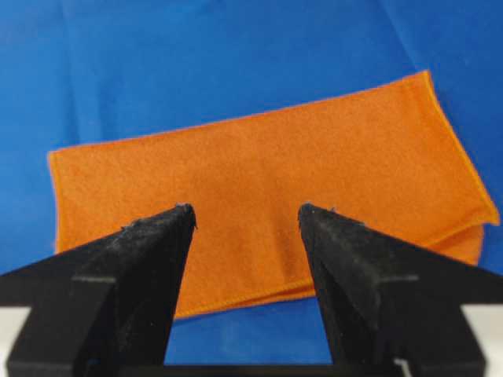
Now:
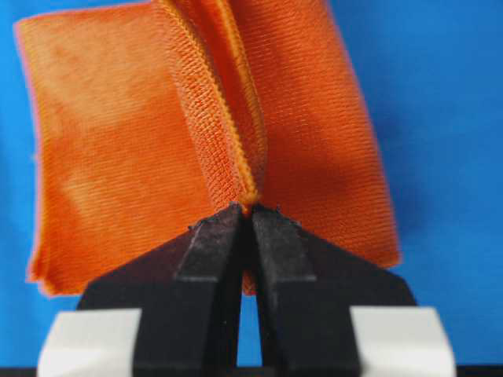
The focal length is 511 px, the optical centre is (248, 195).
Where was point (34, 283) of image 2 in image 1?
hidden
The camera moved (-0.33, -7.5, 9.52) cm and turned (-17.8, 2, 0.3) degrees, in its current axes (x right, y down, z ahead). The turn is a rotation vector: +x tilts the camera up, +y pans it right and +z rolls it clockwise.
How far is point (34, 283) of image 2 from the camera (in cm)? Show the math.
Match in image 1: hidden, so can't triangulate
Estimated depth ≈ 23.2 cm
